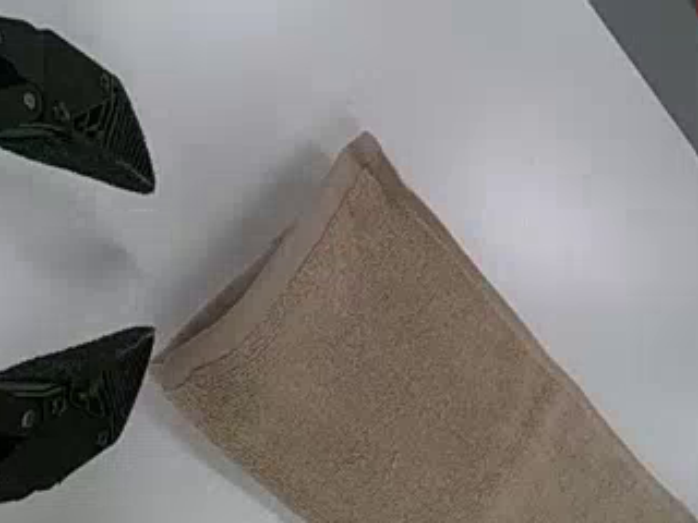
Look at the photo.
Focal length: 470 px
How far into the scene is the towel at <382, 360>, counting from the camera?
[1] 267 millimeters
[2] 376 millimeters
1
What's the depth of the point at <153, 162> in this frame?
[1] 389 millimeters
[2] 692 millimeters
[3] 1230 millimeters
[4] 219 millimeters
4
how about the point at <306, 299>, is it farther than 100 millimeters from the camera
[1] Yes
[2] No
1
